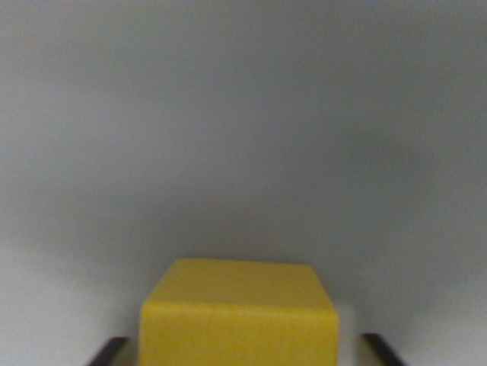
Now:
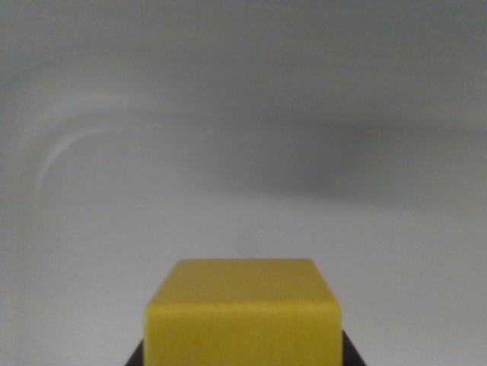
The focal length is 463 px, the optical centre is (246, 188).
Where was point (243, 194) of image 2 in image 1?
[240, 149]
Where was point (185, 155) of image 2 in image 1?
[138, 79]
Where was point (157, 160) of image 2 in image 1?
[90, 88]
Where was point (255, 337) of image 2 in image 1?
moved
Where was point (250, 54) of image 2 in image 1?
out of view
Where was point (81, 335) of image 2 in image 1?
out of view
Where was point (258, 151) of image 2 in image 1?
[265, 73]
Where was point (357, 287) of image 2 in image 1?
[432, 309]
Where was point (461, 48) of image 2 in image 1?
out of view
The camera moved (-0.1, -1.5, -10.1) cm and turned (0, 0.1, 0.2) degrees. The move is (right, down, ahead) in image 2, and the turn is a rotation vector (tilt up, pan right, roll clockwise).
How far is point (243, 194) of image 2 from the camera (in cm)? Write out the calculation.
Match in image 1: (240, 149)
Lens distortion: small
Without the rotation = (240, 149) rotated by (0, -0.1, -0.2) degrees = (239, 149)
Shift in y = 149 - 194 = -45 px
Pixels from centre = 149 - 188 = -39 px
Depth = (focal length * move down - pixels from centre * move ahead) / shift = (463 * (-1.5) - (-39) * (-10.1)) / (-45) = (-694.5 - 393.9) / (-45) = -1088.4 / (-45) = 24.2 cm
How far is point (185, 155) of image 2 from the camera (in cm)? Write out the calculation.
Match in image 1: (138, 79)
Lens distortion: small
Without the rotation = (138, 79) rotated by (0, -0.1, -0.2) degrees = (137, 79)
Shift in y = 79 - 155 = -76 px
Pixels from centre = 79 - 188 = -109 px
Depth = (focal length * move down - pixels from centre * move ahead) / shift = (463 * (-1.5) - (-109) * (-10.1)) / (-76) = (-694.5 - 1100.9) / (-76) = -1795.4 / (-76) = 23.6 cm
